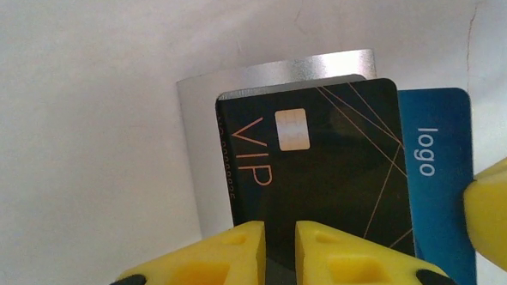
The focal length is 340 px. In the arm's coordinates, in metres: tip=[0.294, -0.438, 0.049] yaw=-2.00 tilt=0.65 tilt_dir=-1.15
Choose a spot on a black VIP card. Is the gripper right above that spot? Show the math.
Black VIP card: pixel (315, 154)
Where the gripper would land: (280, 237)
Gap right in the picture ~ 0.006 m
Gap up in the picture ~ 0.024 m
Picture right, in the arm's axes = (cos(yaw), sin(yaw)) = (cos(-2.00), sin(-2.00)) = (-0.416, -0.909)
Picture up, in the arm's axes = (-sin(yaw), cos(yaw)) = (0.909, -0.416)
Move = gap right * picture right + gap up * picture up = 0.006 * (-0.416, -0.909) + 0.024 * (0.909, -0.416) = (0.019, -0.015) m
Goal = tip + move = (0.294, -0.438) + (0.019, -0.015) = (0.313, -0.453) m
Distance to move = sqrt(0.019**2 + (-0.015)**2) = 0.024 m
Lined up (within 0.02 m)? 0.024 >= 0.02, so no
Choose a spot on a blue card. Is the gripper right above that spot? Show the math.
Blue card: pixel (435, 116)
Where the gripper would land: (280, 237)
Gap right in the picture ~ 0.031 m
Gap up in the picture ~ 0.033 m
Picture right, in the arm's axes = (cos(yaw), sin(yaw)) = (cos(-2.00), sin(-2.00)) = (-0.416, -0.909)
Picture up, in the arm's axes = (-sin(yaw), cos(yaw)) = (0.909, -0.416)
Move = gap right * picture right + gap up * picture up = 0.031 * (-0.416, -0.909) + 0.033 * (0.909, -0.416) = (0.017, -0.042) m
Goal = tip + move = (0.294, -0.438) + (0.017, -0.042) = (0.311, -0.480) m
Distance to move = sqrt(0.017**2 + (-0.042)**2) = 0.045 m
Lined up (within 0.02 m)? 0.045 >= 0.02, so no
